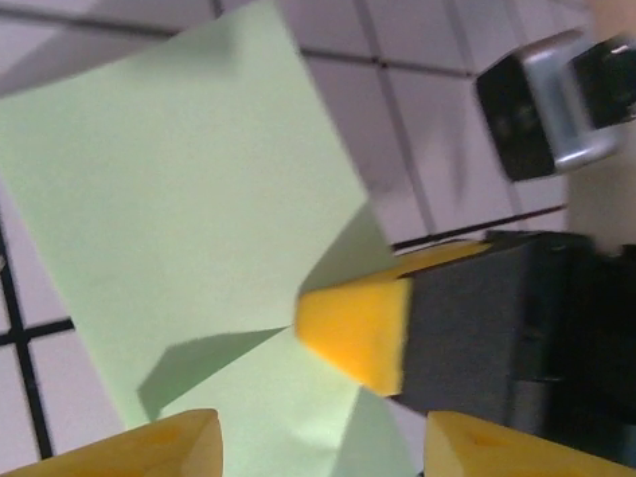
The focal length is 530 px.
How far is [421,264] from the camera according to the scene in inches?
6.37

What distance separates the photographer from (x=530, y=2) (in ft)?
1.537

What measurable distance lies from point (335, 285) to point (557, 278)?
0.066 metres

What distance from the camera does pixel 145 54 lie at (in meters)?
0.186

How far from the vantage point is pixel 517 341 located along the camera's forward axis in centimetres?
14.7

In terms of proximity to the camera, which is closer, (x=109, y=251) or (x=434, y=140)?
(x=109, y=251)

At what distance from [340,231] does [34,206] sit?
9.5 cm

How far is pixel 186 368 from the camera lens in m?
0.169

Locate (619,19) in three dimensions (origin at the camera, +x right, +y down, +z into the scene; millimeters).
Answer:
(339, -247, 599)

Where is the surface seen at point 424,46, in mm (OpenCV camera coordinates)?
(65, -118, 328)

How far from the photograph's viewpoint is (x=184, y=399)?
16.7cm

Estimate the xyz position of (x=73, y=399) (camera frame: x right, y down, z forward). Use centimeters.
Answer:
(-6.9, 4.6, 14.9)

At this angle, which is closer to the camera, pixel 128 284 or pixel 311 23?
pixel 128 284

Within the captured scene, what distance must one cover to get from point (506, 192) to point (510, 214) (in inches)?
0.58

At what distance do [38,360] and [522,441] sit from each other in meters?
0.128

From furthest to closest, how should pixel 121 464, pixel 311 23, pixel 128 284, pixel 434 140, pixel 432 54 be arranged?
1. pixel 432 54
2. pixel 434 140
3. pixel 311 23
4. pixel 128 284
5. pixel 121 464

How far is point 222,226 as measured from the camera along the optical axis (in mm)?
180

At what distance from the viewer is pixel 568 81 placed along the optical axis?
158 millimetres

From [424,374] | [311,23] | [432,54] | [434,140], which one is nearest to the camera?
[424,374]

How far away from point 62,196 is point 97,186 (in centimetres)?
1.1

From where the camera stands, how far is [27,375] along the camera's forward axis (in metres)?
0.143

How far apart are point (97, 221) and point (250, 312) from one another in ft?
0.185

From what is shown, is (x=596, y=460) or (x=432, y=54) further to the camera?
(x=432, y=54)
